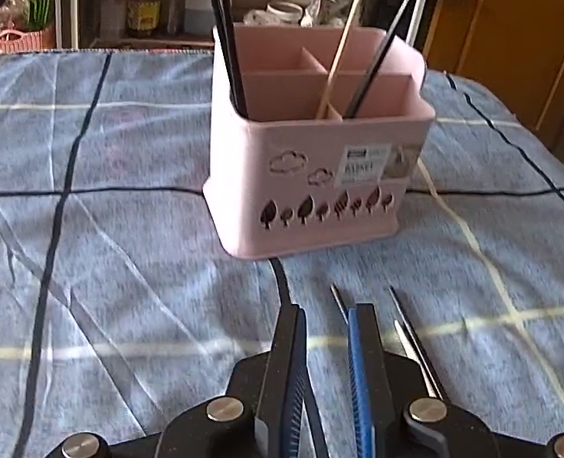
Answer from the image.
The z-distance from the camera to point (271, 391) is 8.8 centimeters.
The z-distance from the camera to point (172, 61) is 57.4 centimeters.
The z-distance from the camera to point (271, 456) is 7.5 centimeters.
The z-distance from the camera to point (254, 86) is 30.1 centimeters.
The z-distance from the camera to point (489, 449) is 6.7 centimeters.
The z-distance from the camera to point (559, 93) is 167.1 centimeters.
